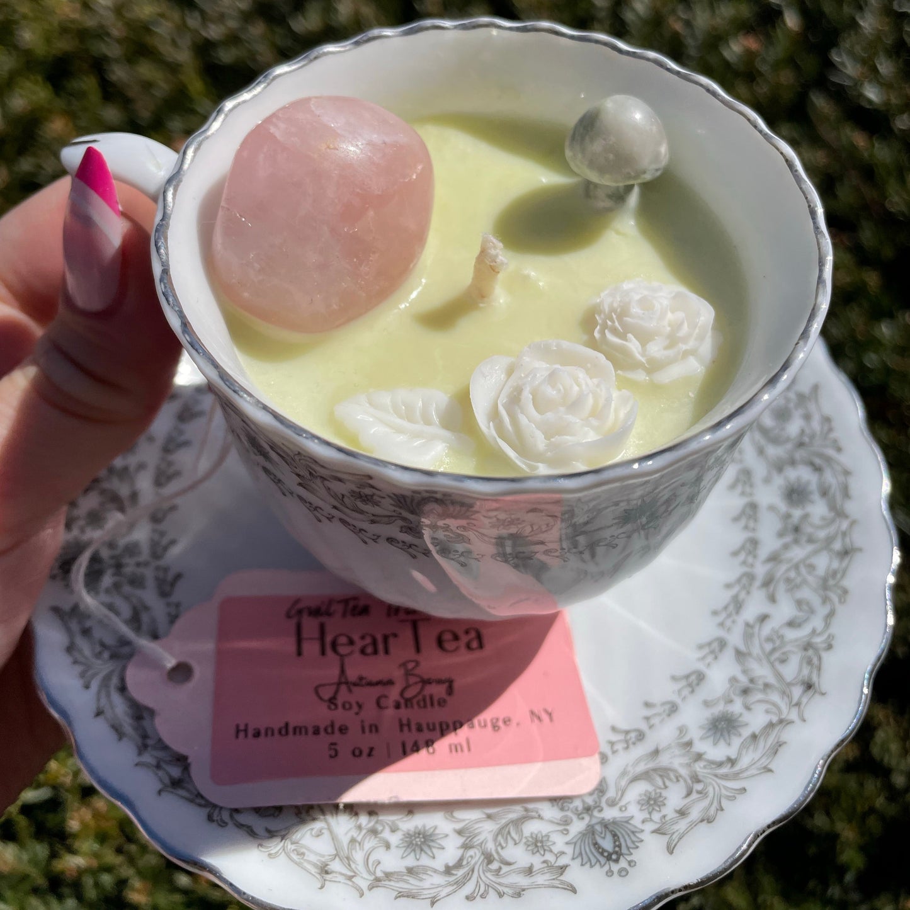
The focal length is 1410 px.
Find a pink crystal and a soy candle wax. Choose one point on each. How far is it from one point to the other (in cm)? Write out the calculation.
Pink crystal: at (321, 213), depth ≈ 18.6 cm
Soy candle wax: at (501, 322), depth ≈ 19.6 cm
Difference across the image ≈ 2.8 cm
Depth difference = 19.6 - 18.6 = 1.0 cm
Total distance = √(difference across the image² + depth difference²) = √(2.8² + 1.0²) = 3.0 cm
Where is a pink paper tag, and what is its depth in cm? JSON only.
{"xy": [367, 699], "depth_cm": 20.9}
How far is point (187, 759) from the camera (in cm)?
20.1
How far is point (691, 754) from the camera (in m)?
0.207
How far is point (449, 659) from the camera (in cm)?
21.4
